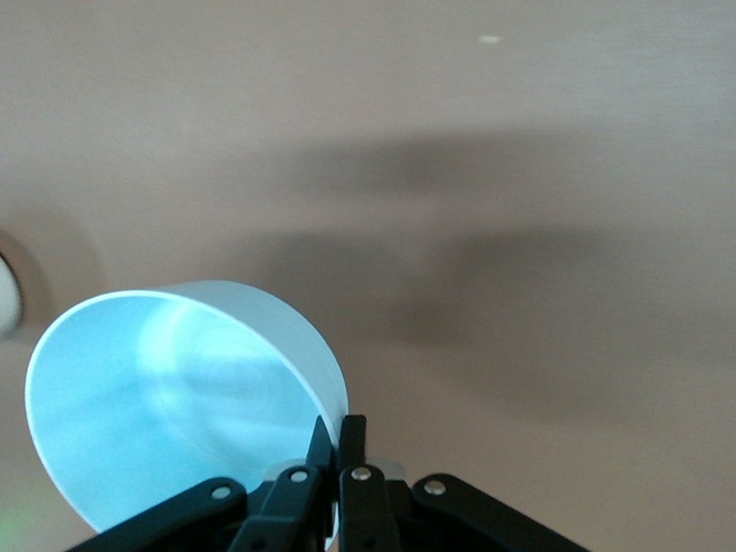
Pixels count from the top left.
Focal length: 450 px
Relative to the camera, the blue bowl near column 174, row 403 sits at a depth of 19.0 centimeters.
The depth of the spot at pixel column 584, row 53 is 21.0 centimeters.
The spot at pixel column 232, row 265 has a depth from the camera of 31.9 centimeters.
The range from the camera to the spot at pixel column 380, row 267 is 28.0 centimeters.
The vector from the blue bowl near column 174, row 403 to the spot at pixel column 697, row 259 has a length of 25.6 centimeters.
In this image, the depth of the spot at pixel column 697, row 259 is roughly 21.9 centimeters.
The 3D distance between the spot at pixel column 688, row 283 and the spot at pixel column 326, row 446 comes to 20.1 centimeters.
Seen from the camera, the spot at pixel column 688, row 283 lies at a depth of 22.3 centimeters.
